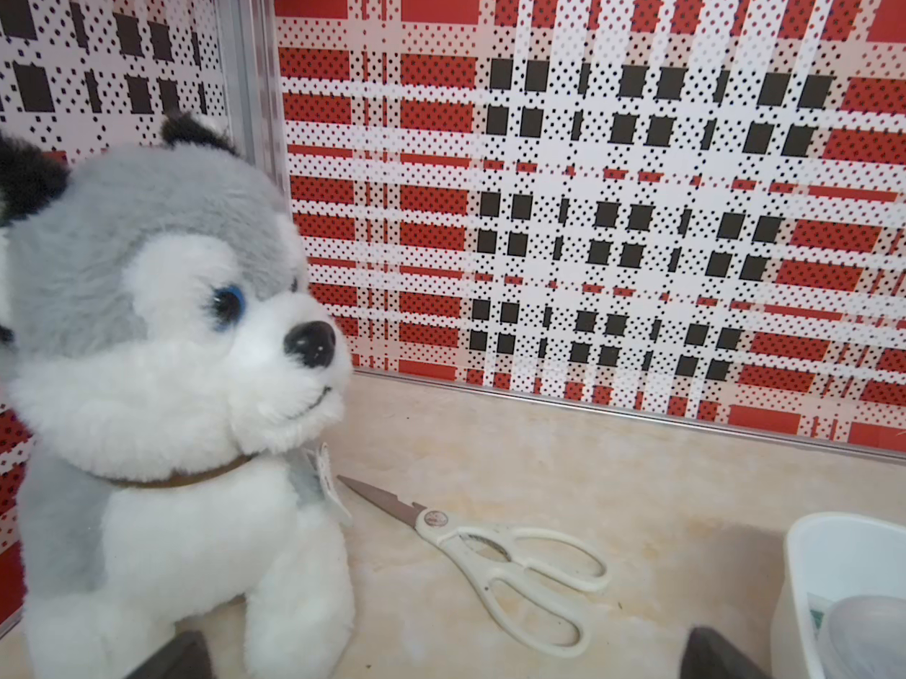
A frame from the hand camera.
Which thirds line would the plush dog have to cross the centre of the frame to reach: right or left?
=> Right.
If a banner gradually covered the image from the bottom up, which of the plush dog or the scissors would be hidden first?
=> The scissors.
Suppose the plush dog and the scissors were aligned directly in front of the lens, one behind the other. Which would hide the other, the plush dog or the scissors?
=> The plush dog.
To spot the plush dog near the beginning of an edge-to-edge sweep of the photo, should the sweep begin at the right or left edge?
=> Left.
